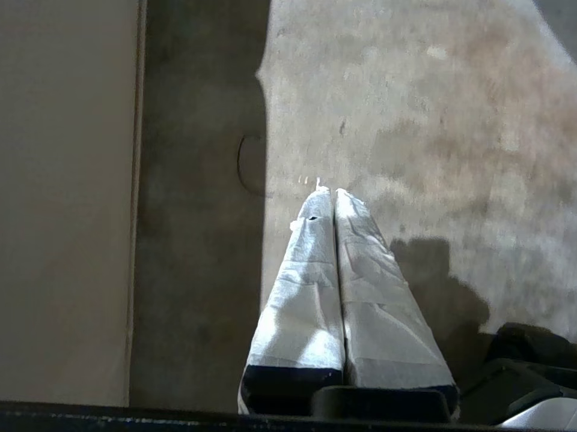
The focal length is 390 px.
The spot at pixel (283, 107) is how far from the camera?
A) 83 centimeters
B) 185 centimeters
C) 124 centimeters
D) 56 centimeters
D
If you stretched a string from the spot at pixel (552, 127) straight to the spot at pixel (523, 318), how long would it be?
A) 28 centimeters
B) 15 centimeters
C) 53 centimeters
A
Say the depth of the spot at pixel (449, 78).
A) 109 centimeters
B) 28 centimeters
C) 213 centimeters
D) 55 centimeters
D
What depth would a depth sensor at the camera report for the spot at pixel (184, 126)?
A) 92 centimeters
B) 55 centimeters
B
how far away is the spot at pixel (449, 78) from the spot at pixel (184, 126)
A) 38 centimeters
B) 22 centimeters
A
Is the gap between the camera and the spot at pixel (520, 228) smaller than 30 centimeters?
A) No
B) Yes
A
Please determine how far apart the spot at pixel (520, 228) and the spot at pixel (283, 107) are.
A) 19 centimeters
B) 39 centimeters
B
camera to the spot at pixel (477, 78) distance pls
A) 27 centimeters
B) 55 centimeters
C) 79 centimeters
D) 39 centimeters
B
